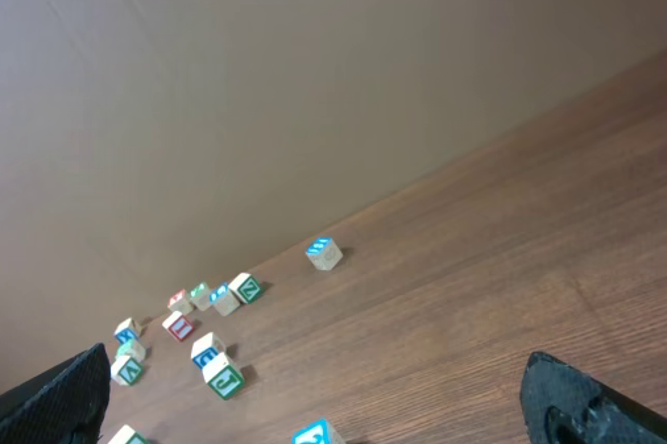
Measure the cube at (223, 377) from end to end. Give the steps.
Physical size ≈ 4.1 cm
Endpoints: (210, 361), (236, 392)
Apparent size = sqrt((236 - 210)^2 + (392 - 361)^2) = 40 px
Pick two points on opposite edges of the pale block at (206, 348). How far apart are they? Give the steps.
Physical size ≈ 3.6 cm
Endpoints: (192, 359), (219, 340)
Apparent size = sqrt((219 - 192)^2 + (359 - 340)^2) = 33 px
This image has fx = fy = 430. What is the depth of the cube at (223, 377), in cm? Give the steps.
Distance from the camera = focal length * physical size / apparent size = 430 * 4.1 / 40 = 44.1 cm
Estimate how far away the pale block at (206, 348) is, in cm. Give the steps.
Distance from the camera = focal length * physical size / apparent size = 430 * 3.6 / 33 = 46.9 cm
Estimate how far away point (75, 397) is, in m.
0.082
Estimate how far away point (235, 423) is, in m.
0.401
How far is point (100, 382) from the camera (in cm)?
9.2
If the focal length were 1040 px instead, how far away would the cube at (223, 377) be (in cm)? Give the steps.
Distance from the camera = focal length * physical size / apparent size = 1040 * 4.1 / 40 = 106.6 cm
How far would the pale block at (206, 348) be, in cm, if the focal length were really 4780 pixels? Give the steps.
Distance from the camera = focal length * physical size / apparent size = 4780 * 3.6 / 33 = 521.5 cm
